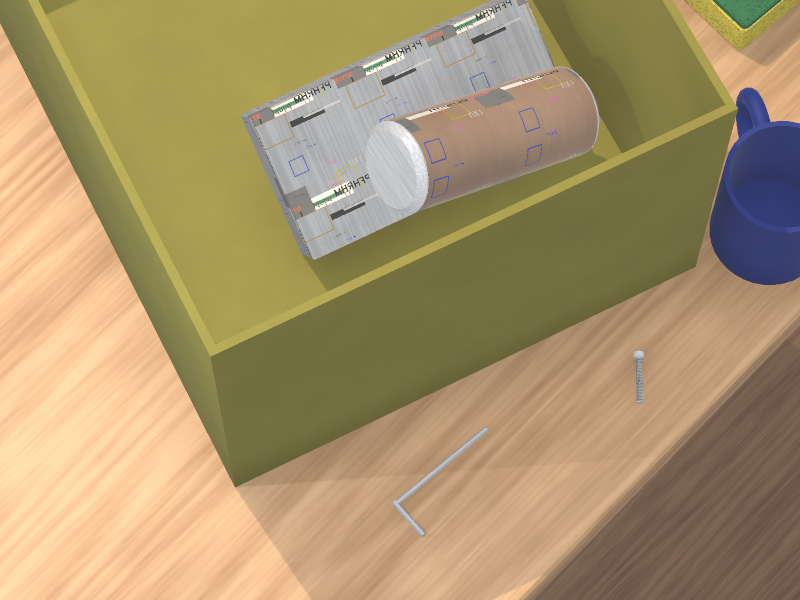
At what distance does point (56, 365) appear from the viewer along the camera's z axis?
63.43 inches

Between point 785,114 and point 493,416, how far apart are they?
0.856 ft

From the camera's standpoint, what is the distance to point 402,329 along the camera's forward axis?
4.861 feet

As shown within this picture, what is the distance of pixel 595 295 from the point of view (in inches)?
62.59

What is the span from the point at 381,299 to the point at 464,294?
0.231 ft

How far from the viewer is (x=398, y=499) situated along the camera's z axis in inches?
62.17

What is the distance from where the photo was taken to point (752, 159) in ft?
5.298

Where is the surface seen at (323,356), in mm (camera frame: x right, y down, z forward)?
(-40, 30, 1459)

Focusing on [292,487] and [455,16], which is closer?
[292,487]

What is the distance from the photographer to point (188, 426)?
62.91 inches

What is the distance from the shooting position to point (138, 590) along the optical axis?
5.128 ft

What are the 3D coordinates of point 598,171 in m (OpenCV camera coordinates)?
(0.101, -0.065, 1.415)

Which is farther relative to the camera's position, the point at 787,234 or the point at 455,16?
the point at 455,16

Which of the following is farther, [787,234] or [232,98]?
[232,98]

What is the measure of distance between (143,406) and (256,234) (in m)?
0.123

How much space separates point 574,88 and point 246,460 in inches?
11.00

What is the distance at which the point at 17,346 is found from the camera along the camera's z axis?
5.300ft
